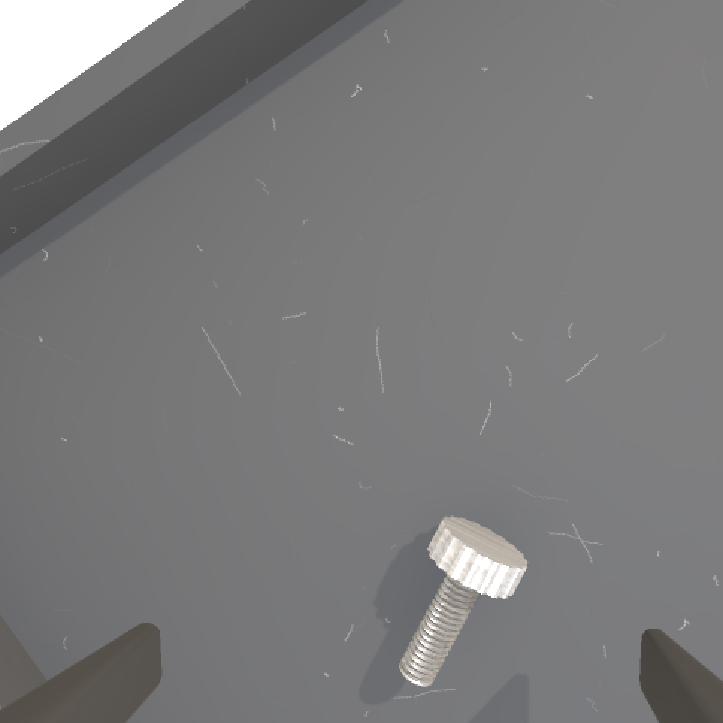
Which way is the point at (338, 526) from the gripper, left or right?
left
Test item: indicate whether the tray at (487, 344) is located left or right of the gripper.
right
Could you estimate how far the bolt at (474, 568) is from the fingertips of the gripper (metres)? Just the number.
0.02
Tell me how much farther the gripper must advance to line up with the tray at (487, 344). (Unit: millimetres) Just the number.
24
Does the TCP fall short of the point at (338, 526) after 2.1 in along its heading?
no
